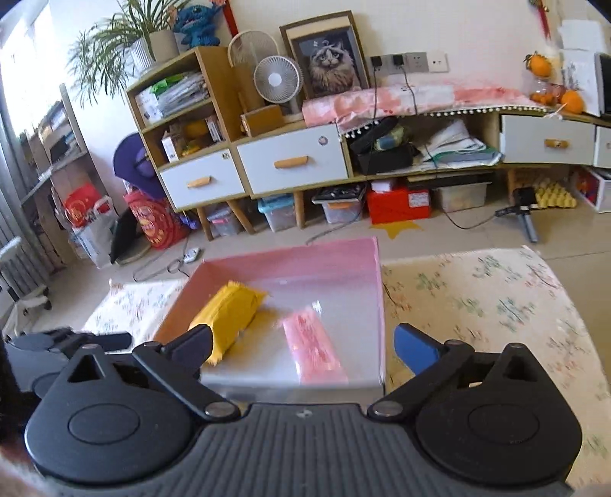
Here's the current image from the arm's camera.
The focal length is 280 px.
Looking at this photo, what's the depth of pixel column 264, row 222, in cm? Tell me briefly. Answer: The range from the camera to pixel column 264, row 222 is 123.4 cm.
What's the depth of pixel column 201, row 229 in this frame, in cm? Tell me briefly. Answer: From the lens, pixel column 201, row 229 is about 138.5 cm away.
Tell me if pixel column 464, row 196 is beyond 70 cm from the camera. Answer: yes
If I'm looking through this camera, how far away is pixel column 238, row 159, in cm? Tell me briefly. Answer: Along the camera's viewing axis, pixel column 238, row 159 is 97.2 cm out.
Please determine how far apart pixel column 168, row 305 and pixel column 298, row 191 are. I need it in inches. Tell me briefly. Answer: The distance separating pixel column 168, row 305 and pixel column 298, row 191 is roughly 29.1 in.
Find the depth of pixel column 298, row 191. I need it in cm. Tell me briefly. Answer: In camera coordinates, pixel column 298, row 191 has a depth of 104.8 cm.
